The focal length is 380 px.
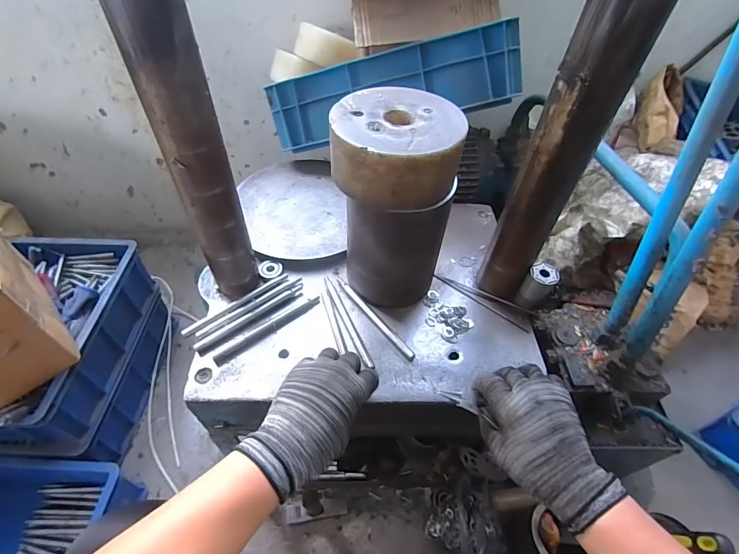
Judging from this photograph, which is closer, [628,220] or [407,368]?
[407,368]

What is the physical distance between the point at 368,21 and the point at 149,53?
1.433 ft

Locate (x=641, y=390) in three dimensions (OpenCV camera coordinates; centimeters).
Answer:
(40.8, 17.0, 59.1)

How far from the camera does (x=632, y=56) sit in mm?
332

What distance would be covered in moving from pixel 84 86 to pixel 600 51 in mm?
1096

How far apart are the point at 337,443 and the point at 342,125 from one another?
0.32m

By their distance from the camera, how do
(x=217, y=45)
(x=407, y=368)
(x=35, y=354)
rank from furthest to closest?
(x=217, y=45) → (x=35, y=354) → (x=407, y=368)

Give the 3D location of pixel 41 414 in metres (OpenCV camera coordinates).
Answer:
(-0.524, 0.219, 0.603)

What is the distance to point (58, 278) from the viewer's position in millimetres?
819

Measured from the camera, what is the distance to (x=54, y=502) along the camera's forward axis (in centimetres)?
73.1

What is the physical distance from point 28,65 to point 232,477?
108.4 centimetres

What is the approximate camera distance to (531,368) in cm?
44.3

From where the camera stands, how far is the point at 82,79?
35.50 inches

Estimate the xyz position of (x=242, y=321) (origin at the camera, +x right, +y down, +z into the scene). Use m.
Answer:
(-0.175, 0.061, 0.527)

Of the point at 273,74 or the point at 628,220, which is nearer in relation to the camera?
the point at 628,220

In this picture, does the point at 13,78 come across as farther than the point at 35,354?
Yes

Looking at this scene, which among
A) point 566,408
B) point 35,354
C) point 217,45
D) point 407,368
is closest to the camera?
point 566,408

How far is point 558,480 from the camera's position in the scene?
0.37 metres

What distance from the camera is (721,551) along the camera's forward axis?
0.50 metres

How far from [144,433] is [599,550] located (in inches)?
34.49

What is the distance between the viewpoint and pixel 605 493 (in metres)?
0.36

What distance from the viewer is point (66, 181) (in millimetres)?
1085

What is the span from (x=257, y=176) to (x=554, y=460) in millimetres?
637
